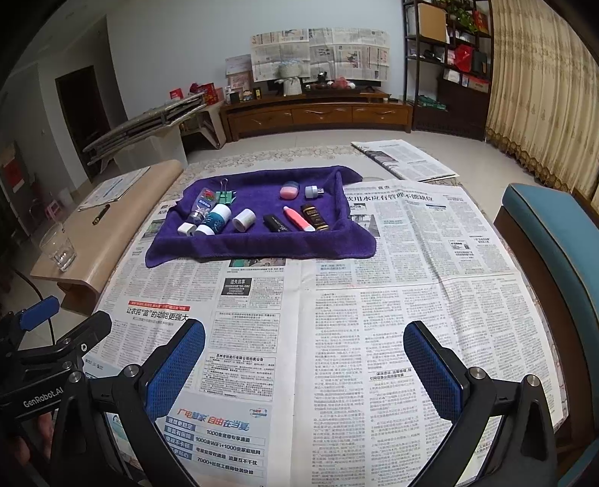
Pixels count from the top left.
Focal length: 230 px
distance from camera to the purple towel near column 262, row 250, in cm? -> Roughly 34.3 cm.
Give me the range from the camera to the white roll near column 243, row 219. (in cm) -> About 38.0 cm from the camera.
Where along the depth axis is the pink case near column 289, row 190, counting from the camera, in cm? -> 44.4 cm.
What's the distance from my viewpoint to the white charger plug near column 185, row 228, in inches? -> Estimated at 15.0 in.
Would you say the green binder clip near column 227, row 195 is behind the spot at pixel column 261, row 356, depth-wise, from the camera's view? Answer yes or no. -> Yes.
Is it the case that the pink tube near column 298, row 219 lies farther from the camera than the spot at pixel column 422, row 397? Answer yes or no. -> Yes.
